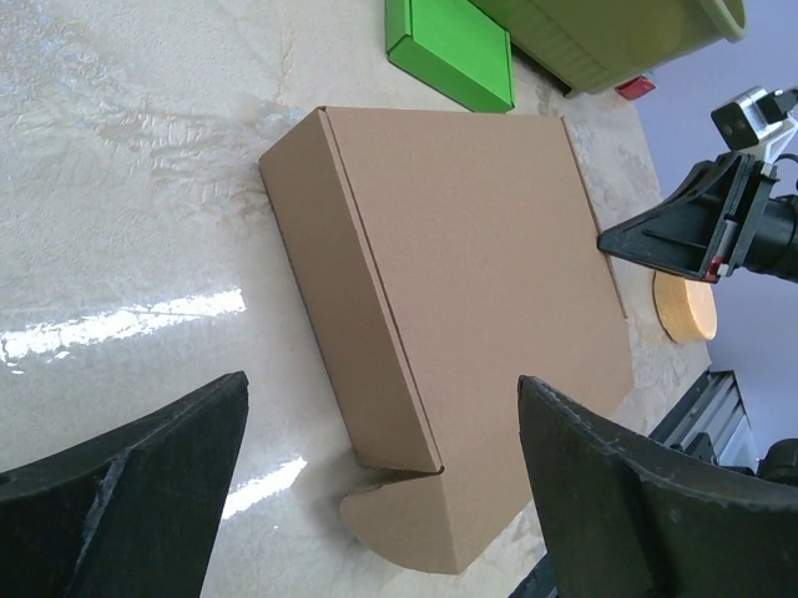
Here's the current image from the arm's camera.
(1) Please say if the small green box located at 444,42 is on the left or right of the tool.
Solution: Right
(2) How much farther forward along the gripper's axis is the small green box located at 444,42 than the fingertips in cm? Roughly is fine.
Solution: 32 cm
